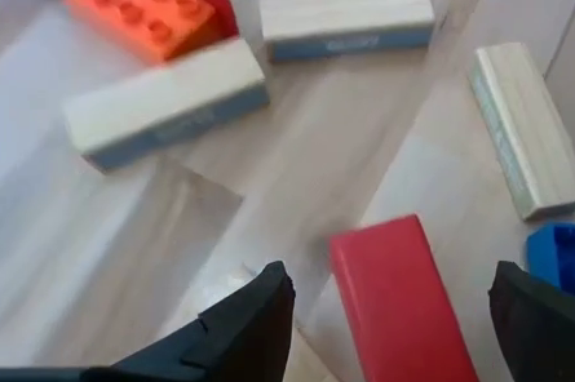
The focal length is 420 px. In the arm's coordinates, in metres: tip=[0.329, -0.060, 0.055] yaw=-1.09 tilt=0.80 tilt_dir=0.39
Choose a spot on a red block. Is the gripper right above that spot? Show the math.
Red block: at (402, 324)
Spot straight below the gripper: (382, 297)
Error right in the picture: about 0.006 m
Error up in the picture: about -0.008 m
Picture right, in the arm's axes = (cos(yaw), sin(yaw)) = (cos(-1.09), sin(-1.09)) = (0.462, -0.887)
Picture up, in the arm's axes = (-sin(yaw), cos(yaw)) = (0.887, 0.462)
Move = error right * picture right + error up * picture up = 0.006 * (0.462, -0.887) + (-0.008) * (0.887, 0.462) = (-0.004, -0.009) m
Goal = tip + move = (0.329, -0.060) + (-0.004, -0.009) = (0.325, -0.069) m
Distance to move = sqrt((-0.004)^2 + (-0.009)^2) = 0.010 m
Lined up (within 0.02 m)? 0.010 < 0.02, so yes
